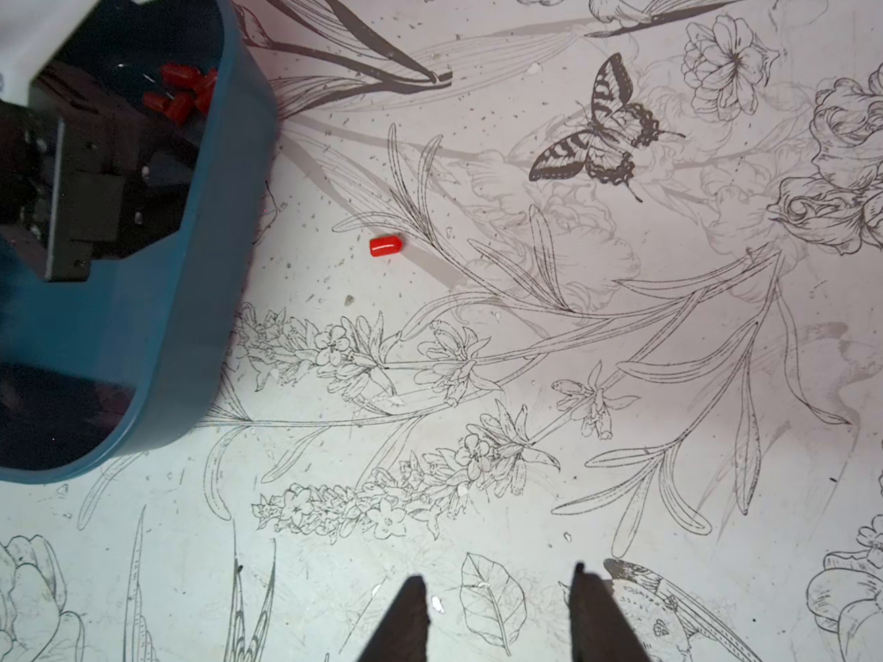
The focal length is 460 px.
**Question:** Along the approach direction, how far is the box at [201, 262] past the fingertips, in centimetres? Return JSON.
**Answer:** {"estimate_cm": 15.1}

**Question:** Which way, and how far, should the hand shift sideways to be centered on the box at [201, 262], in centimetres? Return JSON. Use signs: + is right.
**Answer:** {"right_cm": -14.6}

